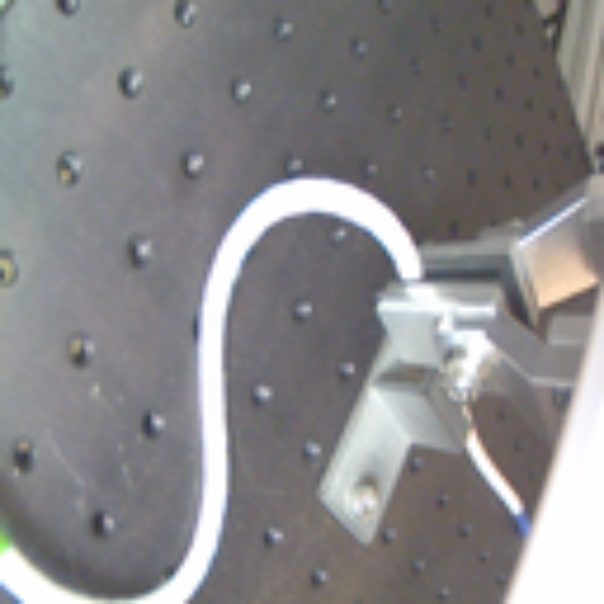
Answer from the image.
Judging by depth only, is pixel x=507, y=30 nearer to the viewer than the spot at x=394, y=450? (Y/N)
N
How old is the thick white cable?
The photo can't show how old the cable is.
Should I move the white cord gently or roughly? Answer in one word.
Gently
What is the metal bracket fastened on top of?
A dark board with rows of holes
Give me the range from the camera to pixel x=73, y=549. Roughly is fine. Tell me briefly.
112 millimeters or so.
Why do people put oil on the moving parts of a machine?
Oil reduces friction, so the parts move smoothly and wear out more slowly.
